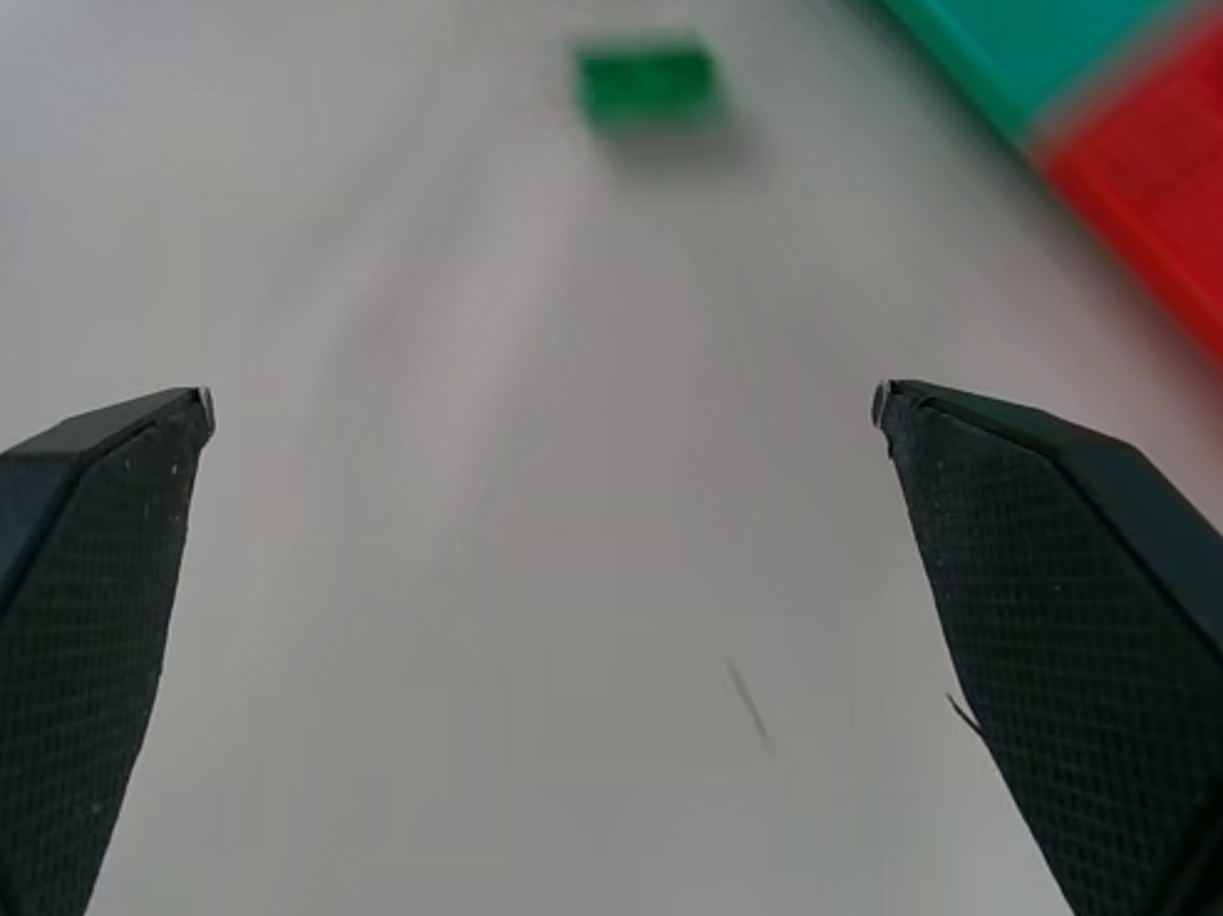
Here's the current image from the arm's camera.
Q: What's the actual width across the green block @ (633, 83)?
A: 1.8 cm
